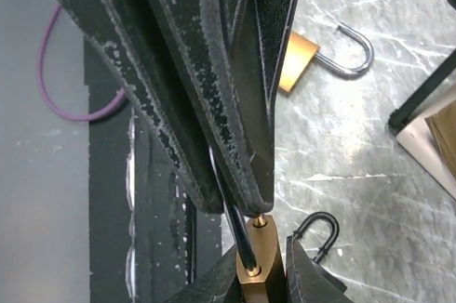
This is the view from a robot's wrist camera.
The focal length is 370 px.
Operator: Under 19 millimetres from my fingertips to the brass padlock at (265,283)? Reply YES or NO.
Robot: NO
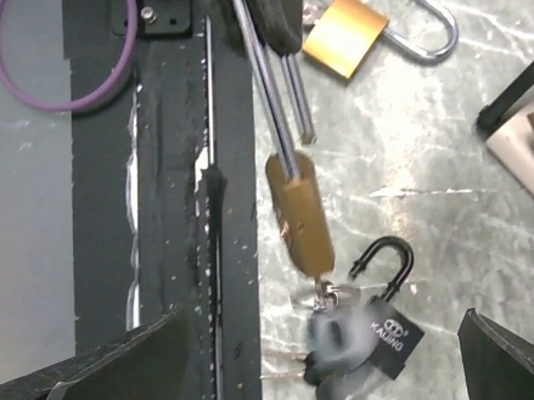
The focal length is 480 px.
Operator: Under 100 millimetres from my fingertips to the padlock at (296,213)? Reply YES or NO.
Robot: YES
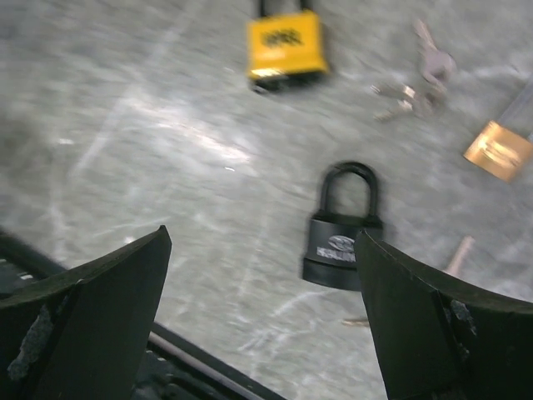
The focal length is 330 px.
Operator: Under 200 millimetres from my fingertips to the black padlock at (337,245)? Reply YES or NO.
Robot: YES
